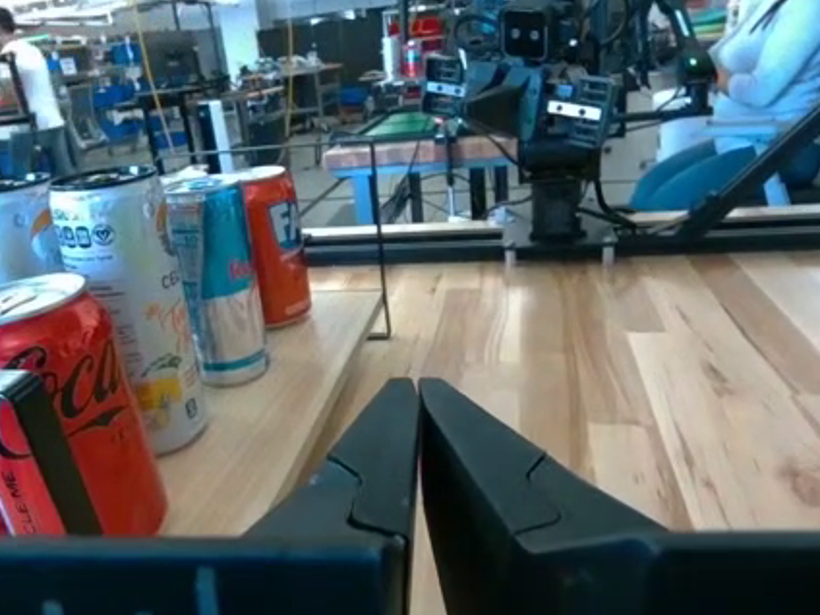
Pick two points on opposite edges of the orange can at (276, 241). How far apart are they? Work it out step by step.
Actual size ≈ 12.3 cm
Edges: (265, 168), (289, 322)
Size in the image = sqrt((289 - 265)^2 + (322 - 168)^2) = 156 px
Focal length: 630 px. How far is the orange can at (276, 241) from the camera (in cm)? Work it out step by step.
Distance from the camera = focal length * actual size / size in the image = 630 * 12.3 / 156 = 49.7 cm
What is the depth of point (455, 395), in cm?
9.7
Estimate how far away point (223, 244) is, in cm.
39.4
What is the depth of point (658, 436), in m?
0.396
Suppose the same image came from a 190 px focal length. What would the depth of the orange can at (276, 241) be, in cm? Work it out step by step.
Distance from the camera = focal length * actual size / size in the image = 190 * 12.3 / 156 = 15.0 cm
